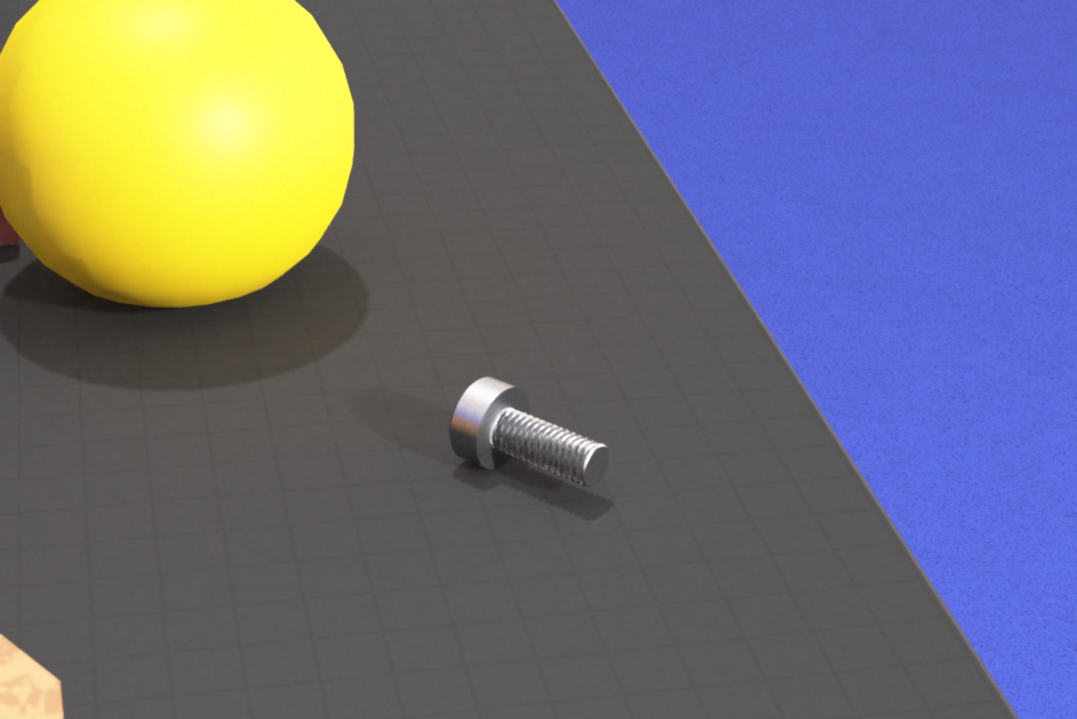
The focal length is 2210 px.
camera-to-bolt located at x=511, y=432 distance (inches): 15
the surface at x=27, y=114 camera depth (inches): 16
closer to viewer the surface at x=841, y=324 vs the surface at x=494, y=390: surface at x=494, y=390
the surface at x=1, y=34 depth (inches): 23
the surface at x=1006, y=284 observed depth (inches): 100
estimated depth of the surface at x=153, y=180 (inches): 16
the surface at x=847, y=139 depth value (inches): 115
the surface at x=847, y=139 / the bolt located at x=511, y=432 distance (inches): 102
